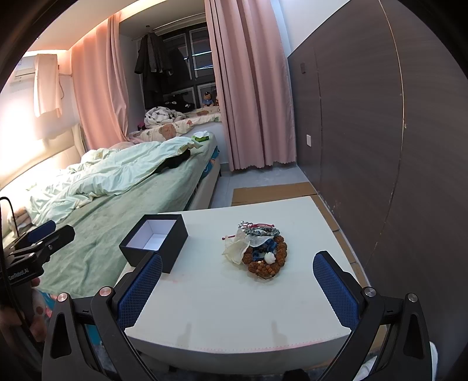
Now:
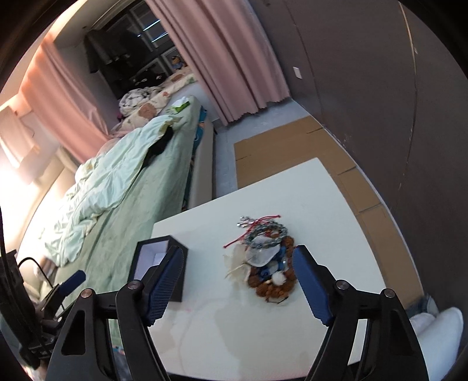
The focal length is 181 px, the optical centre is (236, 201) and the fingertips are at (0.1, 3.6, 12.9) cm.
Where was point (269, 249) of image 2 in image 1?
[265, 237]
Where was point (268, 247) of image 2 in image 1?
[264, 236]
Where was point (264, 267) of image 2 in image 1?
[258, 249]
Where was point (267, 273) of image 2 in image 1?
[258, 256]
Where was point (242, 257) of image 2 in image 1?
[241, 240]
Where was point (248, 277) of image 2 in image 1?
[243, 254]
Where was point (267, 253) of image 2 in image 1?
[263, 239]
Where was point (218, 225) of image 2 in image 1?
[219, 224]
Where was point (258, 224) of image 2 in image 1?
[256, 226]
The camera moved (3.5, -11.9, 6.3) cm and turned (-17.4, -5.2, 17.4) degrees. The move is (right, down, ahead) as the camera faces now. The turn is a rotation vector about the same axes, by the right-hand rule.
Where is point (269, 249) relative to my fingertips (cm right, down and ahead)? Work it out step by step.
Same point in image 1: (265, 237)
Lens distortion: small
Corrected for the turn = (265, 237) rotated by (17.4, 5.2, -17.4) degrees = (283, 169)
Disparity in y = 169 - 249 = -80 px
Pixels from centre = 169 - 201 = -32 px
Depth = (focal length × move down - pixels from centre × move ahead) / disparity = (181 × (-11.9) - (-32) × 6.3) / (-80) = (-2153.9 - (-201.6)) / (-80) = -1952.3 / (-80) = 24.4 cm
Right of the camera ≈ 4.7 cm
Down from the camera ≈ 6.7 cm
Offset = (right, down, depth) - fingertips = (4.7, 6.7, 24.4) - (0.1, 3.6, 12.9) = (4.6, 3.1, 11.5) cm
Would the fingertips close on that exact spot? no
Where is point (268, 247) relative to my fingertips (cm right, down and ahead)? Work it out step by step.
Same point in image 1: (264, 236)
Lens distortion: small
Corrected for the turn = (264, 236) rotated by (17.4, 5.2, -17.4) degrees = (282, 169)
Disparity in y = 169 - 247 = -78 px
Pixels from centre = 169 - 201 = -32 px
Depth = (focal length × move down - pixels from centre × move ahead) / disparity = (181 × (-11.9) - (-32) × 6.3) / (-78) = (-2153.9 - (-201.6)) / (-78) = -1952.3 / (-78) = 25.0 cm
Right of the camera ≈ 4.6 cm
Down from the camera ≈ 6.6 cm
Offset = (right, down, depth) - fingertips = (4.6, 6.6, 25.0) - (0.1, 3.6, 12.9) = (4.5, 3.0, 12.1) cm
Would the fingertips close on that exact spot? no
